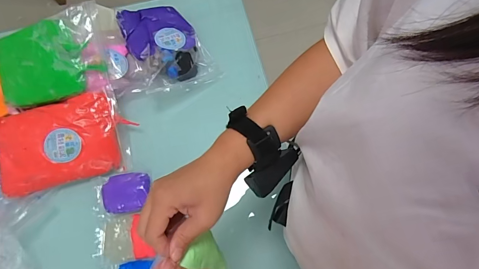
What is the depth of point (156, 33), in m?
0.727
